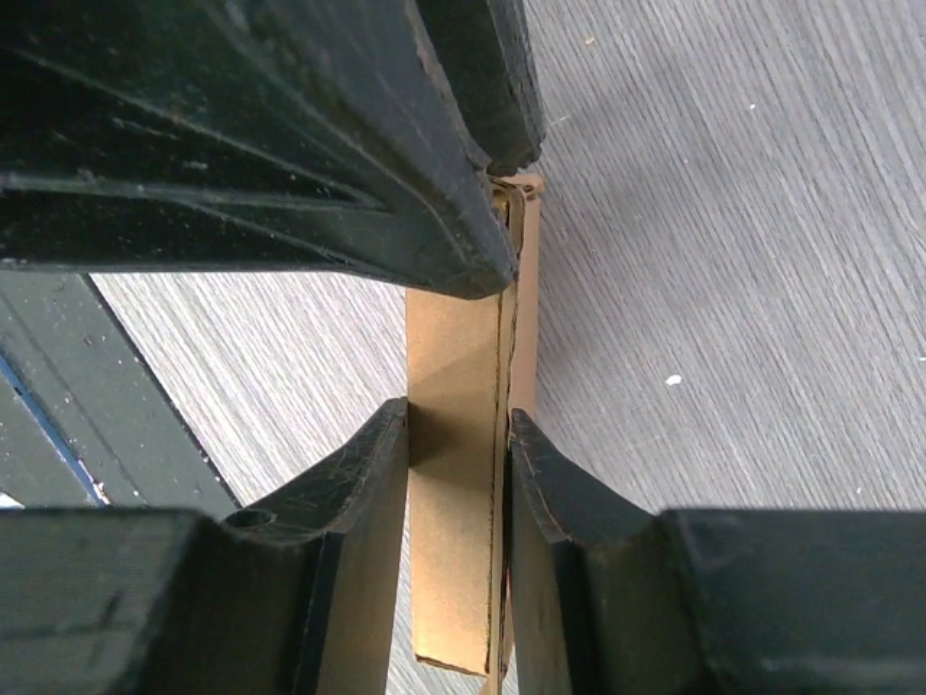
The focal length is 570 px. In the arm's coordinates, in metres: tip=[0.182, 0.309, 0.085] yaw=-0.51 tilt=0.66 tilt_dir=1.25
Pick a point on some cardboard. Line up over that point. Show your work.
Cardboard: at (470, 348)
Where the gripper would land: (454, 415)
Gap right in the picture ≈ 0.006 m
Gap up in the picture ≈ 0.022 m
Picture right, in the arm's axes = (cos(yaw), sin(yaw)) = (cos(-0.51), sin(-0.51)) = (0.873, -0.488)
Picture up, in the arm's axes = (-sin(yaw), cos(yaw)) = (0.488, 0.873)
Move = gap right × picture right + gap up × picture up = 0.006 × (0.873, -0.488) + 0.022 × (0.488, 0.873) = (0.016, 0.016) m
Goal = tip + move = (0.182, 0.309) + (0.016, 0.016) = (0.198, 0.325) m
Length of the move = √(0.016² + 0.016²) = 0.023 m
Lined up before the move (within 0.02 m)? 0.023 ≥ 0.02, so no
